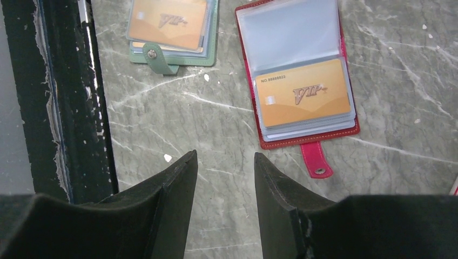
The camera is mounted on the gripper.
Question: Give an estimate of the overall length of the gold VIP credit card seen at column 302, row 94. Reply in plain English.
Answer: The length of the gold VIP credit card seen at column 302, row 94 is about 0.086 m.

